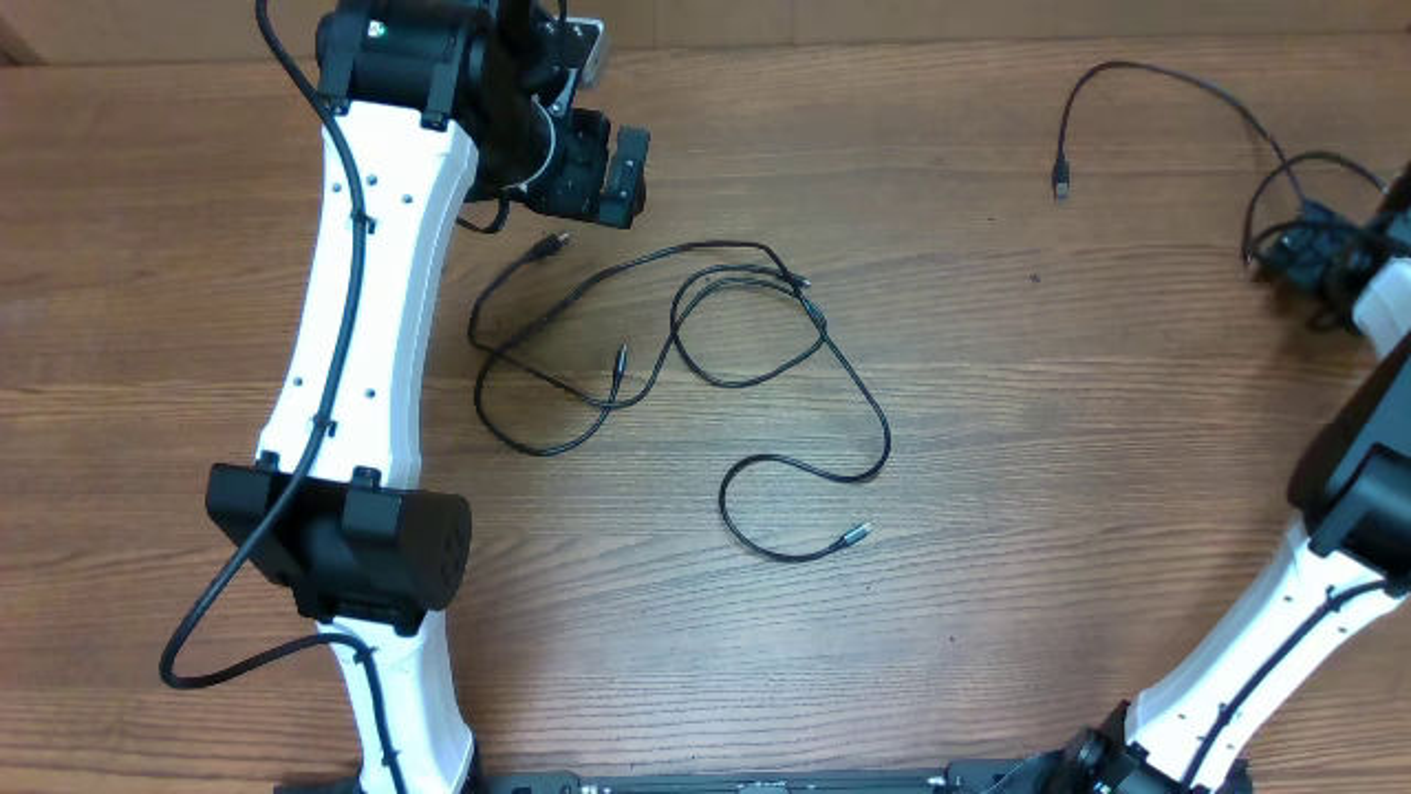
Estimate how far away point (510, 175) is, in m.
0.614
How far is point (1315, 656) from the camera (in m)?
0.610
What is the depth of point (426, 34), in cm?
47.5
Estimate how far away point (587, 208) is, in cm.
64.3
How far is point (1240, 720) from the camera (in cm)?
64.0
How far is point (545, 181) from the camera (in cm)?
64.3
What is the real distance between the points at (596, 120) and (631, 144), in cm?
3.2
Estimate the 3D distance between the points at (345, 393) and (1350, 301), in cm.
71.1
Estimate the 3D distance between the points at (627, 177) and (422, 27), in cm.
20.2
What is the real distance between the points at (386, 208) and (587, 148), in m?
0.203
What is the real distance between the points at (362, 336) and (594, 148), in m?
0.239
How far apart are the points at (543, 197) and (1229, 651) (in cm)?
52.0
